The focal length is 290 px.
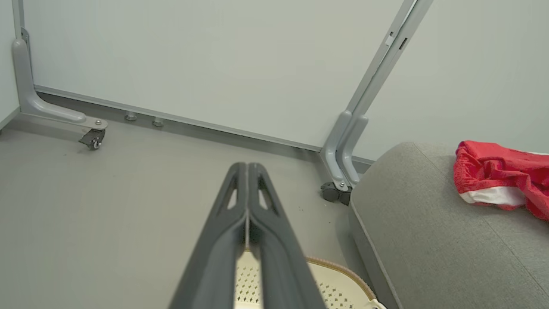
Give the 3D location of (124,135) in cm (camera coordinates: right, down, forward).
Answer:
(-45.7, -5.8, 84.1)

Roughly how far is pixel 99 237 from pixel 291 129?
65.5 centimetres

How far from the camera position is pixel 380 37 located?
873 millimetres

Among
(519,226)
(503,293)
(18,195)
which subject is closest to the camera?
(503,293)

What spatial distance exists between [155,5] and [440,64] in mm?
851

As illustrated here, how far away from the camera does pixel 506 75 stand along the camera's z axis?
101.6 centimetres

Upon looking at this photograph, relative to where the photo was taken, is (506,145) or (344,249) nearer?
(344,249)

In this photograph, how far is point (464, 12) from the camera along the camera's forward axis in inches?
34.24

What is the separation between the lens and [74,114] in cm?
69.8

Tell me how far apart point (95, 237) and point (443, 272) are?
0.650 m

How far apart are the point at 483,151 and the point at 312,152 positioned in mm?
623

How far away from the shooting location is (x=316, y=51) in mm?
859

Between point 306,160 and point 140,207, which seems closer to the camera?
point 140,207

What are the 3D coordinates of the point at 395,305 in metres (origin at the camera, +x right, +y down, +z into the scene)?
(0.232, 0.291, 0.582)

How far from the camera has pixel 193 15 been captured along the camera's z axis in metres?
0.734

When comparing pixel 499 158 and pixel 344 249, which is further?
pixel 344 249

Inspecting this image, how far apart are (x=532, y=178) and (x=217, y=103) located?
0.732 meters

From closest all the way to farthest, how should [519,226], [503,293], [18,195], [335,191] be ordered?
1. [503,293]
2. [519,226]
3. [18,195]
4. [335,191]

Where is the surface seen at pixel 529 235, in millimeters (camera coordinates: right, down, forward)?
(391, 124, 477)

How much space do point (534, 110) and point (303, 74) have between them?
881 millimetres

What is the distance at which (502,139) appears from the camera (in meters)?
1.176

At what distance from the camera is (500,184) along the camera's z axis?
1.650ft

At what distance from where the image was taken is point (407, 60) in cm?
92.6
